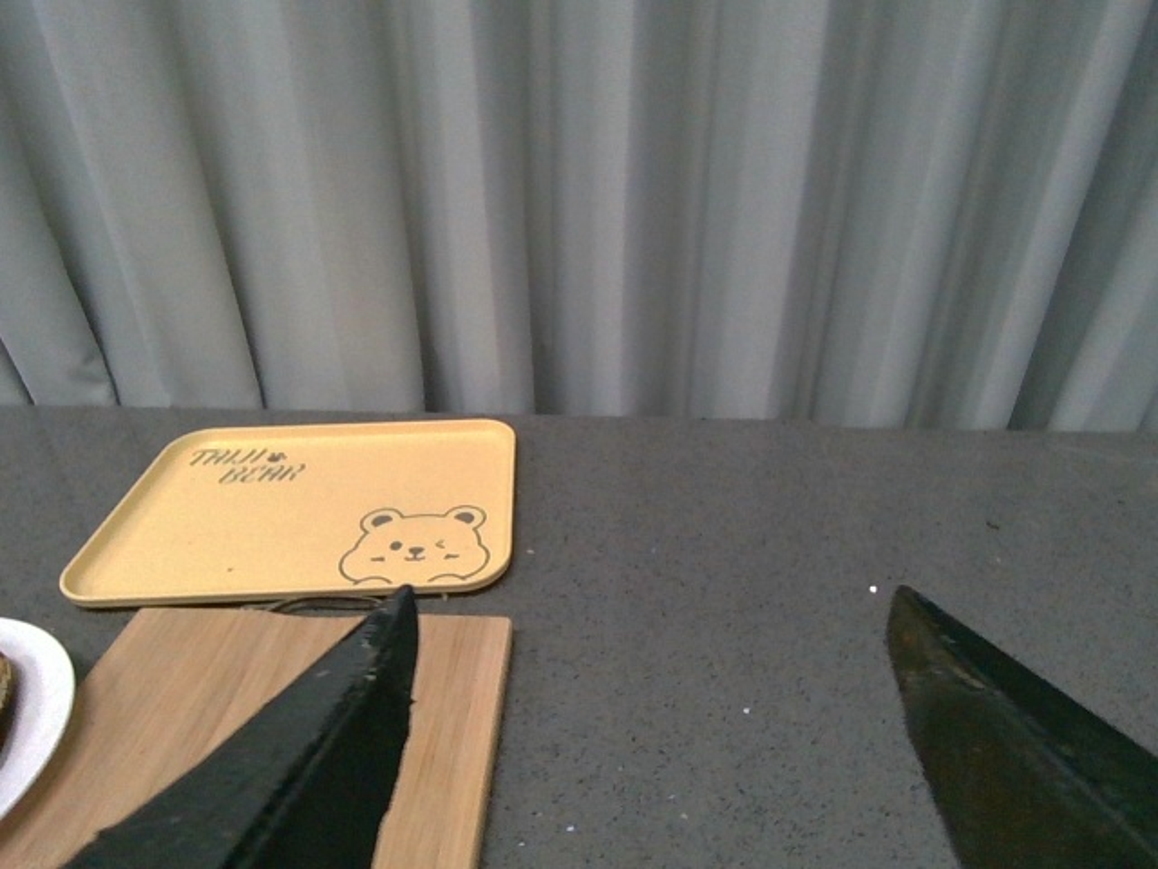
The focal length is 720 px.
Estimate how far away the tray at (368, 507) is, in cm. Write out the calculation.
Actual size ~ 31.3 cm
Edges: (105, 520), (513, 503)
Size in pixels = sqrt((513 - 105)**2 + (520 - 503)**2) = 408 px
Depth = focal length * actual size / size in pixels = 720 * 31.3 / 408 = 55.2 cm
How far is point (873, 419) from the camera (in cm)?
71.1
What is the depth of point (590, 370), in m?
0.723
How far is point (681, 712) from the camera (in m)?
0.404
